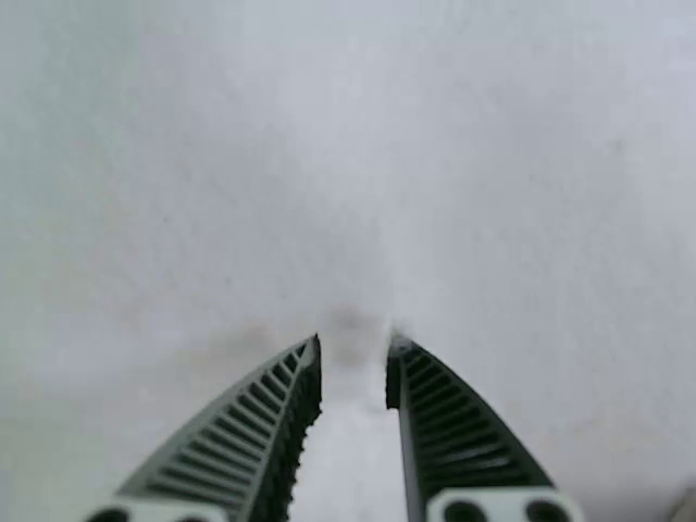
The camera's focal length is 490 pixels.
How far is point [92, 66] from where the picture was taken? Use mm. 127
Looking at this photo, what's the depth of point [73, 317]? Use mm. 133
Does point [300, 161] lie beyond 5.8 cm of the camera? Yes.
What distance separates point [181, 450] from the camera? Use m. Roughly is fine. 0.09
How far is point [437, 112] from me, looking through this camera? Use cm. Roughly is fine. 13
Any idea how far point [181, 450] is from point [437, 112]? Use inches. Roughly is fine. 4
